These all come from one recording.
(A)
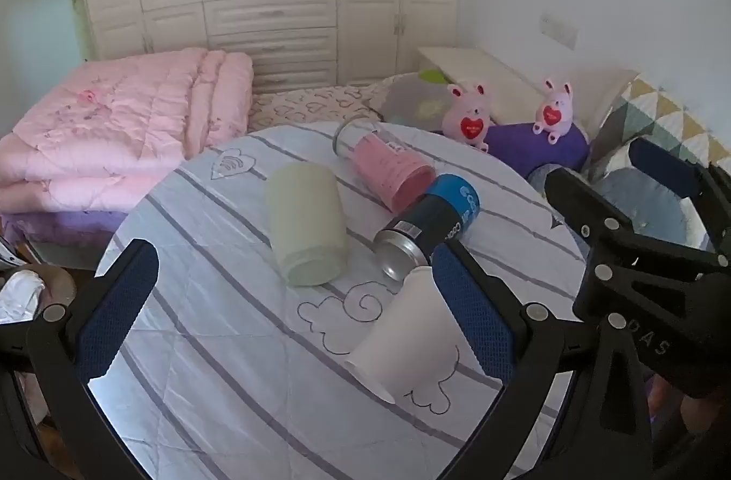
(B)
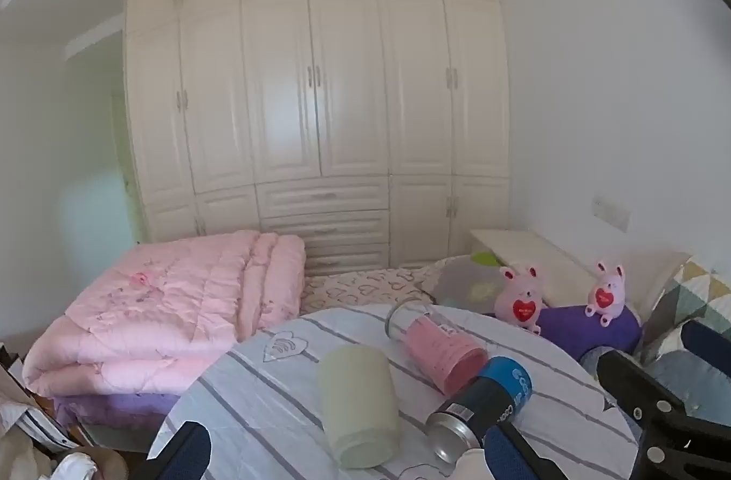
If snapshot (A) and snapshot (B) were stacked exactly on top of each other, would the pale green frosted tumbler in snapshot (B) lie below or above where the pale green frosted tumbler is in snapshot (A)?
below

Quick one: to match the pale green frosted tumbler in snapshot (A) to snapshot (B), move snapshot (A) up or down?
down

